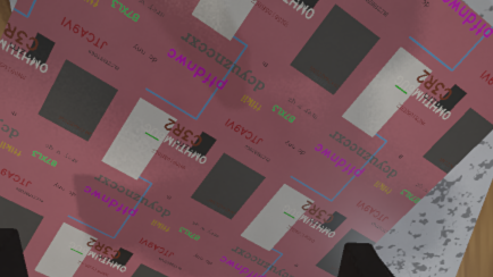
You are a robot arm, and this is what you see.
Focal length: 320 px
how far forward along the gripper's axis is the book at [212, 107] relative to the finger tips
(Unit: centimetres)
Around 3.4 centimetres.
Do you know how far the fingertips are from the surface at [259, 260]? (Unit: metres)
Around 0.056 metres.
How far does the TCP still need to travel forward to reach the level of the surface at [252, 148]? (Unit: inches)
Around 1.4 inches.
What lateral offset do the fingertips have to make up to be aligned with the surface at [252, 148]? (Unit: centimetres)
Right: 2.2 centimetres.
